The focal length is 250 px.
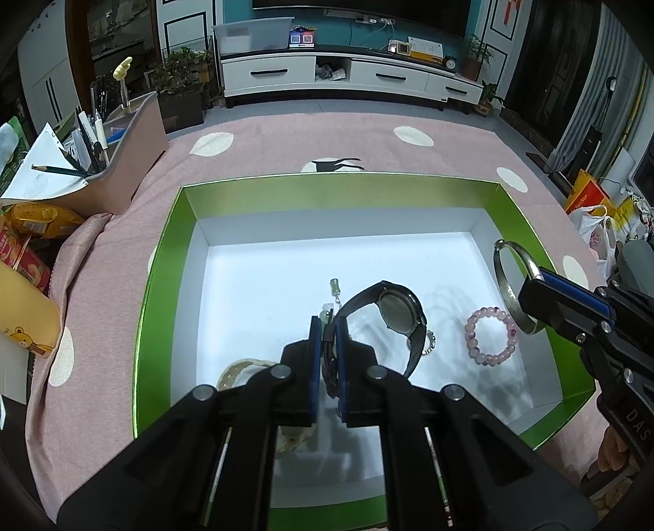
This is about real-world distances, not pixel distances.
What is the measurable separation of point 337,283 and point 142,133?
32.6 centimetres

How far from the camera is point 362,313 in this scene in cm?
18.7

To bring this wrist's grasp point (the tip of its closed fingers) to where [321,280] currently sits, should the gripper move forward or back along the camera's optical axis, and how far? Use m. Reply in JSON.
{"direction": "forward", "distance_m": 0.070}

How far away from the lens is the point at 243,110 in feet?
4.490

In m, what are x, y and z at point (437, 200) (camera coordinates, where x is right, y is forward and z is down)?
(0.095, 0.199, -0.051)

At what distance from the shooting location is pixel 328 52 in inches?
46.97

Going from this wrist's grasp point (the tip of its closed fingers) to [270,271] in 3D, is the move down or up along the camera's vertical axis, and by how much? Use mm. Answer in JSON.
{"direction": "up", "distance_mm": 24}

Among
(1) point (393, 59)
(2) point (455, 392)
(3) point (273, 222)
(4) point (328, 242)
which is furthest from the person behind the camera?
(1) point (393, 59)

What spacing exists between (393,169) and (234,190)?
0.217 m

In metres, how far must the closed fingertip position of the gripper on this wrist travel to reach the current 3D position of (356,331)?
0.056

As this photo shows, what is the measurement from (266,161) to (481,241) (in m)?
0.269

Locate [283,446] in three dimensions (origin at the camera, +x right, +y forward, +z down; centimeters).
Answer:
(-2.3, 10.6, 10.1)

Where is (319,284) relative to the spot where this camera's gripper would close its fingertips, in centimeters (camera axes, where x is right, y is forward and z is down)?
(-0.6, 6.8, -1.4)

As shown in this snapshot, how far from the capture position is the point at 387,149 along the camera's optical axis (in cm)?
33.2

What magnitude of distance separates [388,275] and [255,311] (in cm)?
11.2

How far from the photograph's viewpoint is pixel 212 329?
16.9cm

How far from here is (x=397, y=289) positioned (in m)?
0.140

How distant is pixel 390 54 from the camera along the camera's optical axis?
131.4 cm

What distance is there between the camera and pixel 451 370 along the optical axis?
16.2 cm

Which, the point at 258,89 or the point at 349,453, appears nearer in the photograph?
the point at 349,453

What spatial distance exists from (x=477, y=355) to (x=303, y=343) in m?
0.153

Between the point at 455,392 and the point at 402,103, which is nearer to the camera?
the point at 455,392

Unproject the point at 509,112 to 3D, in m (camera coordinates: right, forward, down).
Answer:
(1.964, 1.819, -1.575)

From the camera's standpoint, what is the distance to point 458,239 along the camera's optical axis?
9.33 inches

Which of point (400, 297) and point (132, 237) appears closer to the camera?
point (400, 297)

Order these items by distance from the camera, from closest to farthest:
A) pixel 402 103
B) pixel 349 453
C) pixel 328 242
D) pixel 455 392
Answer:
pixel 455 392, pixel 349 453, pixel 328 242, pixel 402 103

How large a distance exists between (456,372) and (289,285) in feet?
0.491
